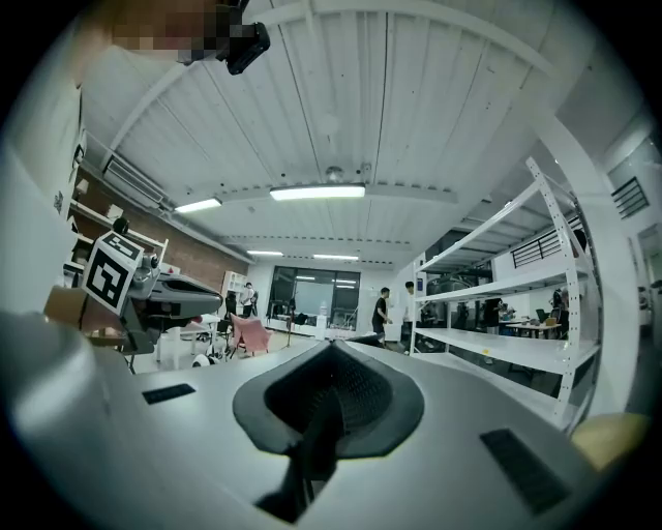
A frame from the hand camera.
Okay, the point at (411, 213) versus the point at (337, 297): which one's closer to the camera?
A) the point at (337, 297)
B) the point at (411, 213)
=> B
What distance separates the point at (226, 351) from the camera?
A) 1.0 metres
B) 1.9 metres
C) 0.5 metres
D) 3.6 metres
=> B
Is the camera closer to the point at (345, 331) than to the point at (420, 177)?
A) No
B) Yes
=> A
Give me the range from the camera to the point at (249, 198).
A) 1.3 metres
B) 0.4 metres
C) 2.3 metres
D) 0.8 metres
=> C
